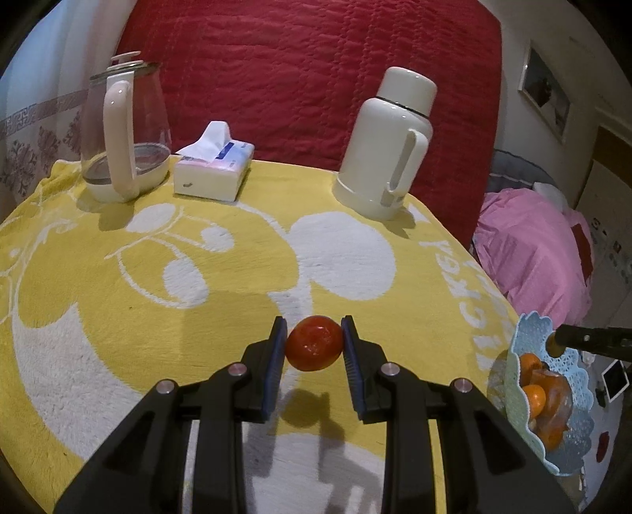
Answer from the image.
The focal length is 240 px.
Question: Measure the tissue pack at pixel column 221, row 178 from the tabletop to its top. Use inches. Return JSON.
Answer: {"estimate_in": 1.9}

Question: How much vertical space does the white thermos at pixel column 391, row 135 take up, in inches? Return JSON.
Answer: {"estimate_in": 8.8}

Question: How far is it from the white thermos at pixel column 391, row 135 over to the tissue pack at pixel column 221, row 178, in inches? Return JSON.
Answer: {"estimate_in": 9.4}

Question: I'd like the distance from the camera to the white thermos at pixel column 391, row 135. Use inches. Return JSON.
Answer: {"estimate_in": 11.7}

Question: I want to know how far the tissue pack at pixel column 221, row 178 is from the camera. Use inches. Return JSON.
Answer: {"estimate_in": 11.1}

